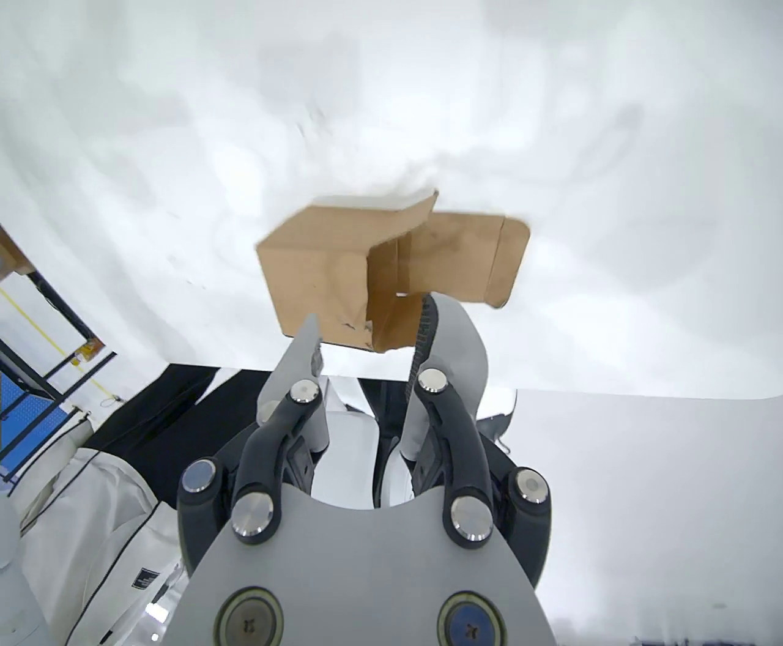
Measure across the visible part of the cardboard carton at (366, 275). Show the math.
True span ≈ 19.7 cm
Opposite edges: (268, 286), (520, 260)
Span in the image = √((520 − 268)² + (286 − 260)²) = 253 px
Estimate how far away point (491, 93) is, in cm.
16.5
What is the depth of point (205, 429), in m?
0.796
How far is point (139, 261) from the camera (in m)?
0.367
